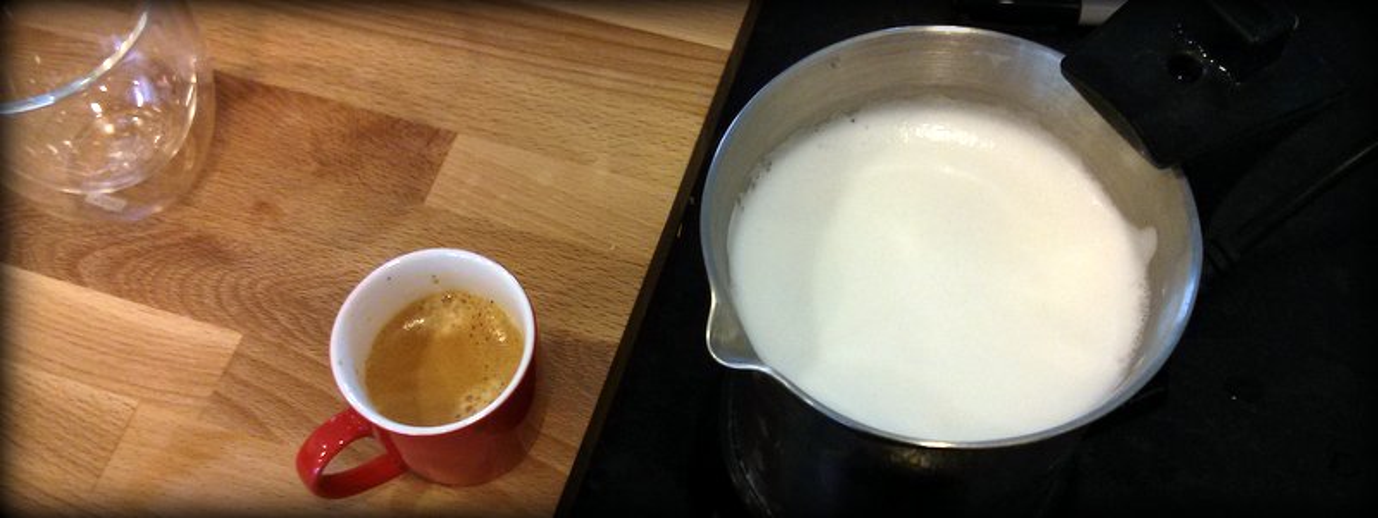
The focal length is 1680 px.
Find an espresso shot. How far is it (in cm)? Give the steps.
Location: (441, 360)
Edges: (369, 396), (514, 324)
Apparent size = √((514 − 369)² + (396 − 324)²) = 162 px
True size ≈ 5.0 cm
Depth = focal length × true size / apparent size = 1680 × 5.0 / 162 = 51.9 cm
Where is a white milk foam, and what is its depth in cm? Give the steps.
Location: (939, 271)
Edges: (732, 219), (1139, 322)
Apparent size = √((1139 − 732)² + (322 − 219)²) = 420 px
True size ≈ 13.0 cm
Depth = focal length × true size / apparent size = 1680 × 13.0 / 420 = 52.0 cm
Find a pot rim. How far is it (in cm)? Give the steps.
Location: (837, 417)
Edges: (707, 179), (1168, 355)
Apparent size = √((1168 − 707)² + (355 − 179)²) = 493 px
True size ≈ 13.7 cm
Depth = focal length × true size / apparent size = 1680 × 13.7 / 493 = 46.7 cm
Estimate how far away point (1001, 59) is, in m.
0.521
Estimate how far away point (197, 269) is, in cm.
58.1
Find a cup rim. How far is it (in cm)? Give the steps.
Location: (386, 272)
Edges: (335, 381), (529, 302)
Apparent size = √((529 − 335)² + (381 − 302)²) = 209 px
True size ≈ 6.2 cm
Depth = focal length × true size / apparent size = 1680 × 6.2 / 209 = 49.8 cm
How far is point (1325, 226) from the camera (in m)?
0.639
